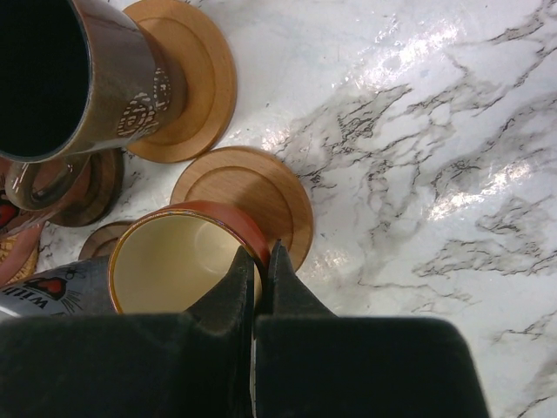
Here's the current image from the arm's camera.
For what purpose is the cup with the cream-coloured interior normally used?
Holding beverages for drinking
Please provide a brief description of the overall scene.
The photo looks down on several cups and round wooden coasters gathered on the left side of a marble-patterned surface. A black gripper at the bottom edge is positioned at the rim of a cup with a pale interior. The right side of the surface is largely empty and reflects patches of light.
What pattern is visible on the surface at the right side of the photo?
The surface has a white marble pattern with irregular grey veins.
the point at (204, 159) vs the point at (87, 310), which is further away
Of the point at (204, 159) and the point at (87, 310), the more distant from the viewpoint is the point at (204, 159).
Checking: how far is the point seen at (261, 192) from my camera right now? I need it in cm. Roughly is fine.
In camera coordinates, the point seen at (261, 192) has a depth of 20 centimeters.
Please report the distance between the lens and the small copper-orange cup seen at (174, 261). I need it in cm. Roughly is fine.
The small copper-orange cup seen at (174, 261) has a depth from the camera of 16 centimeters.
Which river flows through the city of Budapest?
The Danube flows through the city of Budapest.
